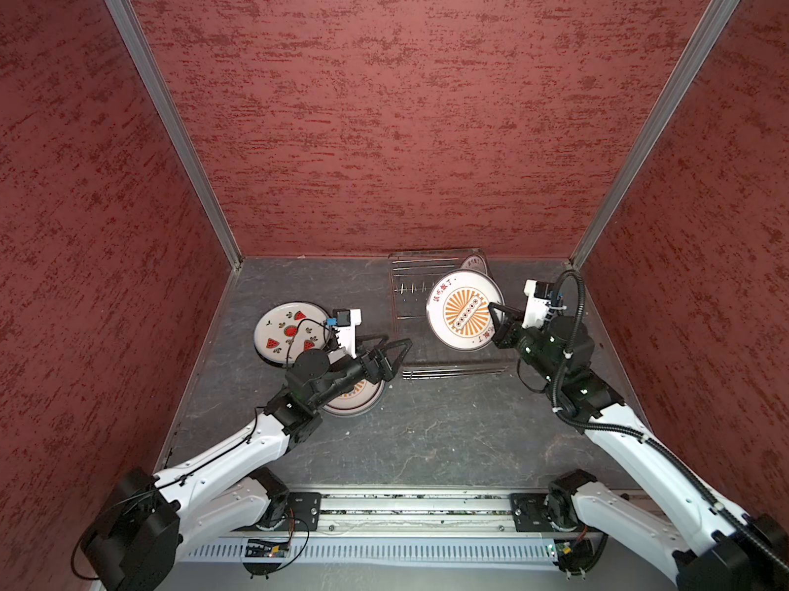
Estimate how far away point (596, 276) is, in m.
1.189
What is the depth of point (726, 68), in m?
0.736
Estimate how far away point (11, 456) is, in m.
0.528
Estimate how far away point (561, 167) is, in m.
1.014
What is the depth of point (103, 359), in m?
0.694
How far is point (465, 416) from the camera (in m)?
0.896
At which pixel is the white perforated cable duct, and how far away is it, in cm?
(304, 552), 70.7 cm
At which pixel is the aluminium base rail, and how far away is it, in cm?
(342, 513), 76.3 cm
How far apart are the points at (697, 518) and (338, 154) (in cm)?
98.8
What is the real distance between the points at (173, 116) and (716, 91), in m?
1.237
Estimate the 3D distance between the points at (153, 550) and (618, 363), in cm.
114.4
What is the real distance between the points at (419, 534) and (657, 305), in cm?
79.6
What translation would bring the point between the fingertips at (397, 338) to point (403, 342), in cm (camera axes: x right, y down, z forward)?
1.0, 0.1, -5.3
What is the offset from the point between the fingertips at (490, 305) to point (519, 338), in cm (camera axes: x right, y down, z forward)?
2.7, 5.9, -9.5
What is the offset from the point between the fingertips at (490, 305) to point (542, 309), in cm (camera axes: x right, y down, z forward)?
6.5, 0.4, -10.7
